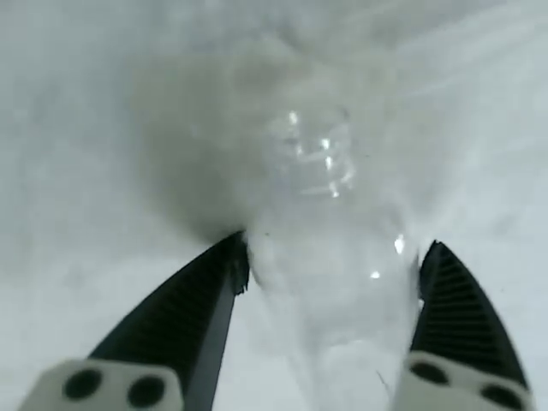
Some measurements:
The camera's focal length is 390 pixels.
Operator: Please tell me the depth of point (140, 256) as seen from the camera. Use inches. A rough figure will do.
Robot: 5 in
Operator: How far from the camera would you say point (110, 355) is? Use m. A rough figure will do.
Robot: 0.08 m
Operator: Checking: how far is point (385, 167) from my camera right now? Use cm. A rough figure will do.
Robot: 14 cm
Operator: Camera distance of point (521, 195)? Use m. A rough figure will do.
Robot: 0.15 m
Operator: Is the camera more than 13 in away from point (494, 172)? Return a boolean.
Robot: false
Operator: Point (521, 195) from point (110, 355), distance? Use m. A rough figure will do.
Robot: 0.15 m
